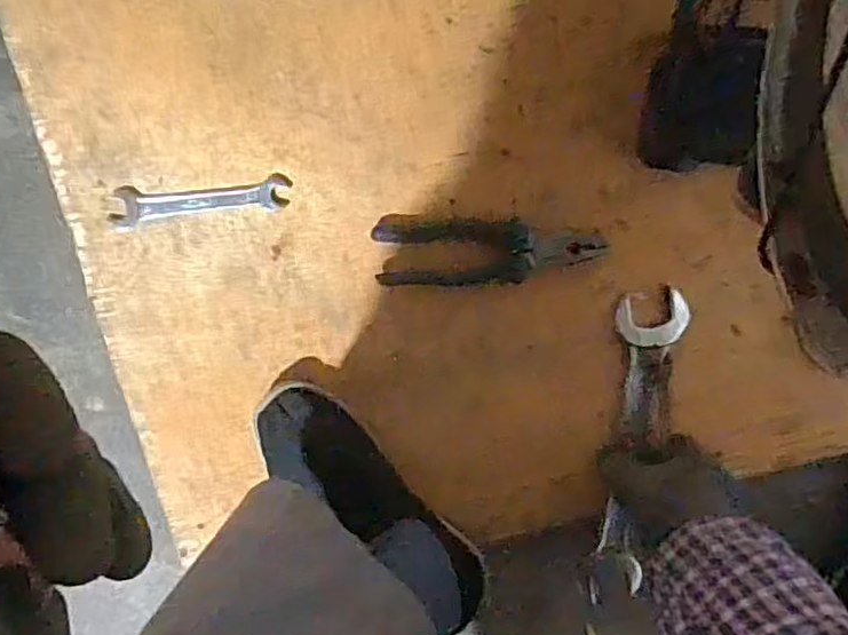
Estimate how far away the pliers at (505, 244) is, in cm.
62.3
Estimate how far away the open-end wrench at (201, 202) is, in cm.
62.1
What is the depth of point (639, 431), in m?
0.625
